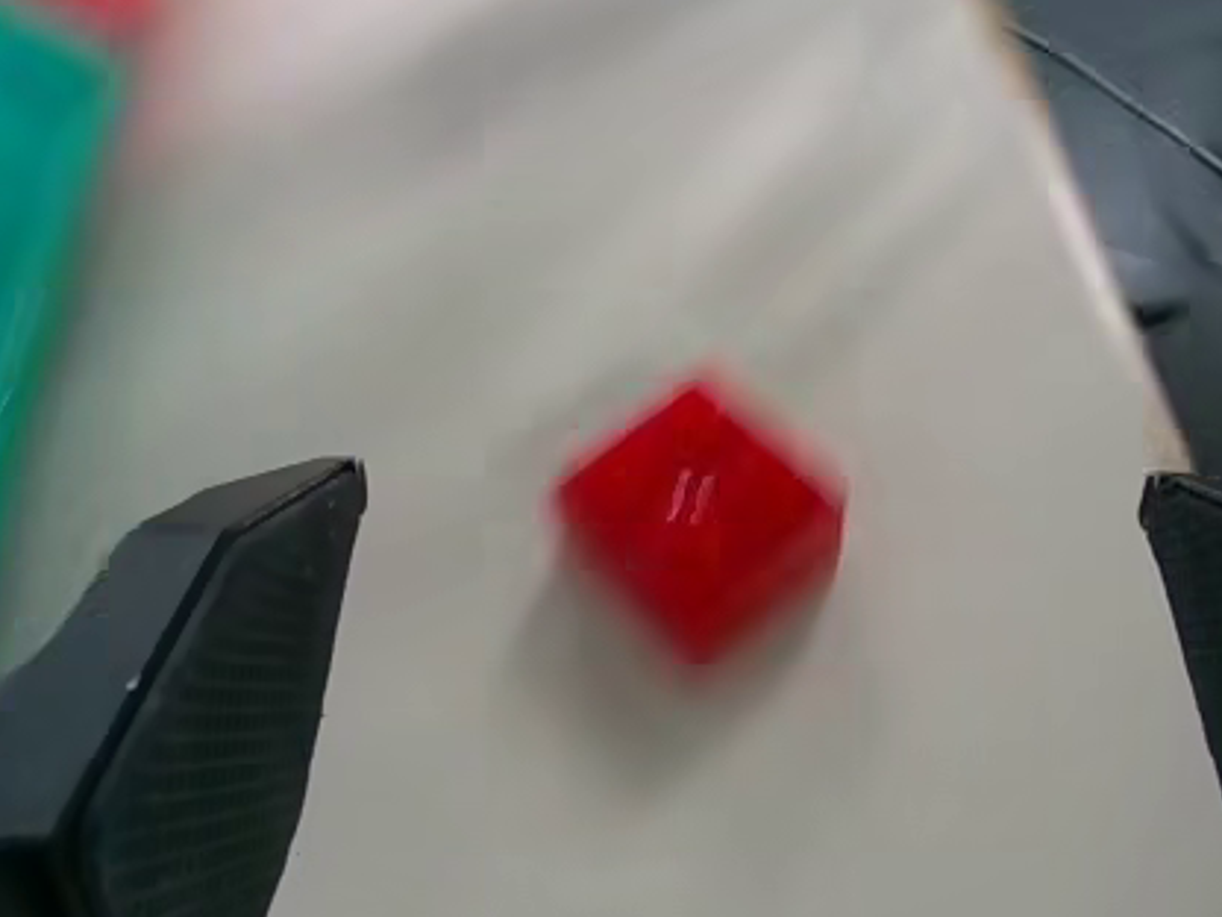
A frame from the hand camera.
Prompt: Is the red block @ (694, 515)'s width under 2 centimetres? Write 1 for yes and 0 for no.
Response: 0

Prompt: What distance is the red block @ (694, 515) from the camera at?
Response: Approximately 17.5 centimetres.

